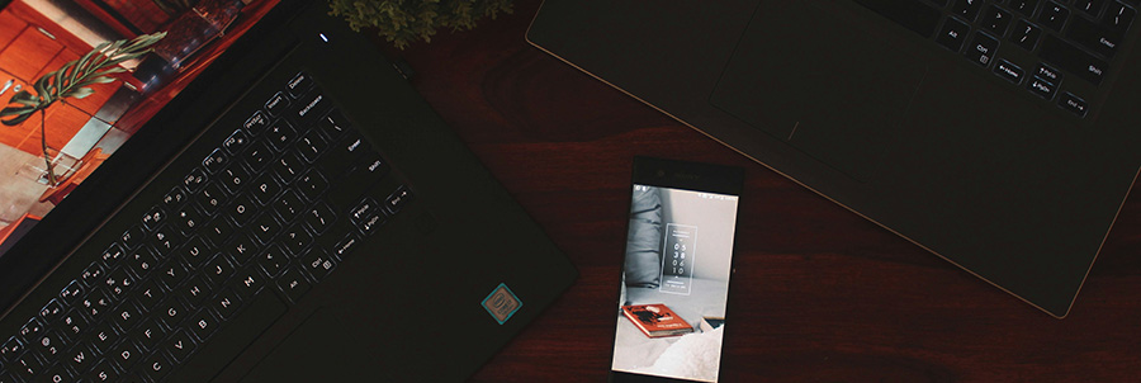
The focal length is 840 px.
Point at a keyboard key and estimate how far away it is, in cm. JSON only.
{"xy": [1073, 60], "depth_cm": 50.6}
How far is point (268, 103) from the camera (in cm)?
50.2
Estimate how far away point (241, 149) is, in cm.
50.0
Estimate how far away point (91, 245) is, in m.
0.498
